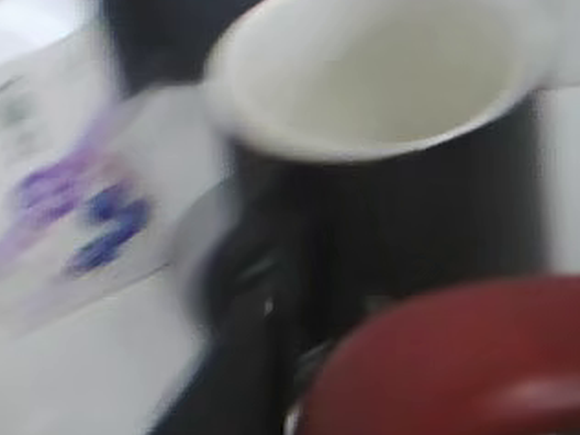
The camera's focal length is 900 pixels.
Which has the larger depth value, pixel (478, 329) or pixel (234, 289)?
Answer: Pixel (234, 289).
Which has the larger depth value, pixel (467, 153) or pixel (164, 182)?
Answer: Pixel (164, 182).
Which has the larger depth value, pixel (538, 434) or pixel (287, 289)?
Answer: Pixel (287, 289).
